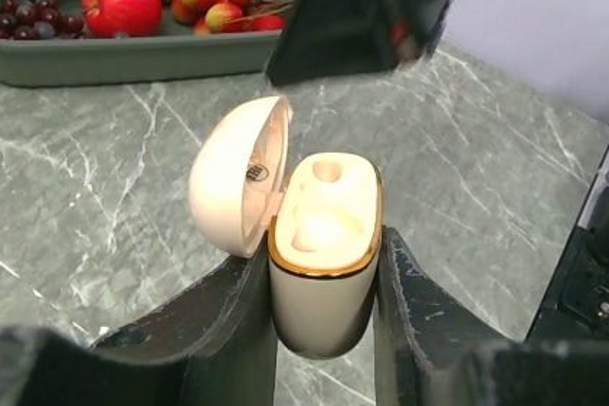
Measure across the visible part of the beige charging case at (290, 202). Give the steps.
Physical span: about 5.2 cm
Edges: (226, 115), (371, 311)
Apparent span = sqrt((371 - 226)^2 + (311 - 115)^2) = 244 px
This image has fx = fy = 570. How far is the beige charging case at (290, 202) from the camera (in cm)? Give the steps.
Distance = focal length * physical span / apparent span = 570 * 5.2 / 244 = 12.1 cm
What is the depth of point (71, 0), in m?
0.62
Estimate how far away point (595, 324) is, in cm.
47.8
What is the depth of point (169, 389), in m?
0.05
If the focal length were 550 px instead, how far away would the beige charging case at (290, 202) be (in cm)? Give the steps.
Distance = focal length * physical span / apparent span = 550 * 5.2 / 244 = 11.7 cm
